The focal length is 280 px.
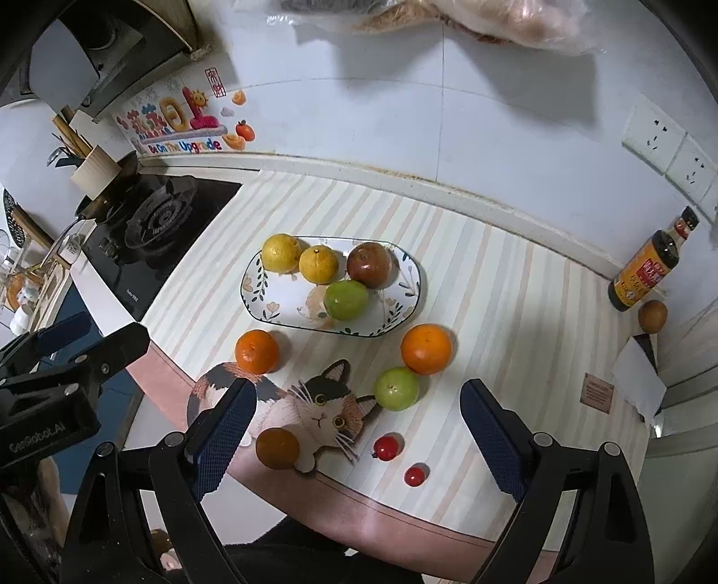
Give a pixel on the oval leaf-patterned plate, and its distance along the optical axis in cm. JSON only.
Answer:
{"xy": [406, 309], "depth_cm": 37.6}

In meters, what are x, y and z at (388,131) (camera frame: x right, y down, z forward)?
(0.053, -0.291, 0.399)

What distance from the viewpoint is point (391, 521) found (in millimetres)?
272

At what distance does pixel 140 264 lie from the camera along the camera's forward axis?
1.735 ft

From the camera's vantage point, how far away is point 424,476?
0.934 feet

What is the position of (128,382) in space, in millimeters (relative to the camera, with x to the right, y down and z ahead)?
(-1224, 414, 1067)

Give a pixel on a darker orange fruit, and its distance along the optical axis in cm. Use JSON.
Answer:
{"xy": [277, 447], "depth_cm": 28.8}

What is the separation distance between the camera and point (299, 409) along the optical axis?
0.354m

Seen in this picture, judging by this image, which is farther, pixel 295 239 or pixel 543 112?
pixel 295 239

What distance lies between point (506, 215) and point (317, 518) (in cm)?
55.4

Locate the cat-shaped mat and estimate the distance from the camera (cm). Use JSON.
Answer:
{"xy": [314, 407], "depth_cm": 35.4}

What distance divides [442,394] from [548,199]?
0.353 meters

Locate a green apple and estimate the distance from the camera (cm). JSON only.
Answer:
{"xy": [346, 299], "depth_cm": 36.3}

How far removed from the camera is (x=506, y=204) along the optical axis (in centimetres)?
41.0

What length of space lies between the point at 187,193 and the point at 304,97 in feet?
1.171

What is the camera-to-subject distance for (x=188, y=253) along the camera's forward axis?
517 mm

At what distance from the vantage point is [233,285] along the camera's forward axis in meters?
0.461

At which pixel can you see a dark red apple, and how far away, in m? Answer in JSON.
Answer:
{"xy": [369, 264], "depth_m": 0.370}

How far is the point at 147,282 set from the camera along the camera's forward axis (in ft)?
1.632

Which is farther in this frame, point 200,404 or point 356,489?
point 200,404

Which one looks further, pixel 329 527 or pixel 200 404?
pixel 200 404

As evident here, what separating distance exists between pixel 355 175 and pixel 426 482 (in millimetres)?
539
